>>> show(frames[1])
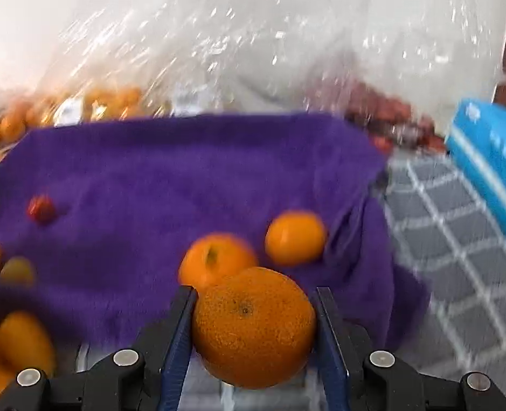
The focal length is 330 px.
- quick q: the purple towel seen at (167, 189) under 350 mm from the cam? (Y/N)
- Y.
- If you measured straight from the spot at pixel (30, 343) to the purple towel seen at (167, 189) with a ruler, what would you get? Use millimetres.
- 164 mm.
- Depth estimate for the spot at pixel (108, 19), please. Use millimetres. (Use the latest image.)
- 325 mm.
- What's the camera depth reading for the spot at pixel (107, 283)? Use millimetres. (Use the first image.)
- 195 mm.
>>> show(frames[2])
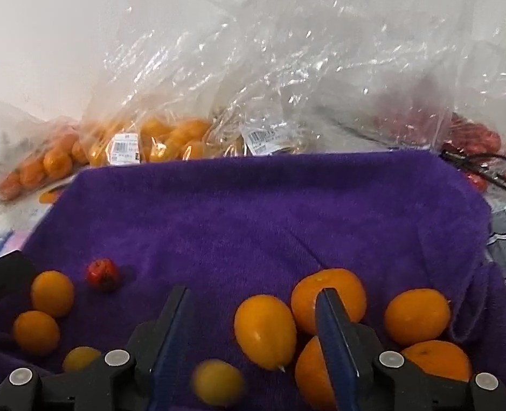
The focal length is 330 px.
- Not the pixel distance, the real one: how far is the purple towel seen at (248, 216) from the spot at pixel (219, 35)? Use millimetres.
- 198 mm.
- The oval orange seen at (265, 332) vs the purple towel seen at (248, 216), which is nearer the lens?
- The oval orange.
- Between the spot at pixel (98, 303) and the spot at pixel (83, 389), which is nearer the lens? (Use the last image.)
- The spot at pixel (83, 389).
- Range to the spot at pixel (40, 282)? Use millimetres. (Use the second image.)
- 193 mm.
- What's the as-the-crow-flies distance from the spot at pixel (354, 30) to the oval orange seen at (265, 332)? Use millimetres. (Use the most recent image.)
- 217 mm.
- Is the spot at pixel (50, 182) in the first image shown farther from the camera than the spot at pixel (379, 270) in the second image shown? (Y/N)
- Y.
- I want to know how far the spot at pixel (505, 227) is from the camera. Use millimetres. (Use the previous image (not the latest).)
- 205 mm.
